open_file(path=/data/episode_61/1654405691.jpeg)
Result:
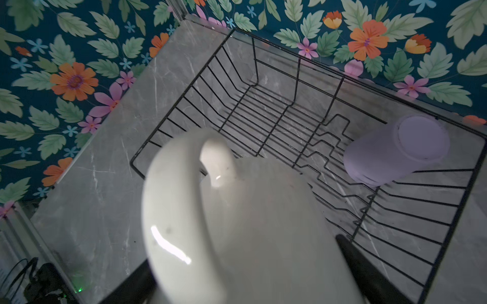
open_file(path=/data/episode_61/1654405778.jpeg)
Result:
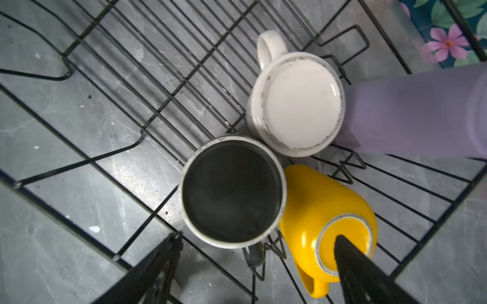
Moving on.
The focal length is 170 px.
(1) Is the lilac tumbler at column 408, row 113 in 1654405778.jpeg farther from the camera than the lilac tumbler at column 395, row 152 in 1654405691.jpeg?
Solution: no
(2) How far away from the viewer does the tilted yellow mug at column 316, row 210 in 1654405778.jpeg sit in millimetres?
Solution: 139
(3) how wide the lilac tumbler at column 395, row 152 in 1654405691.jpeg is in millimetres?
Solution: 69
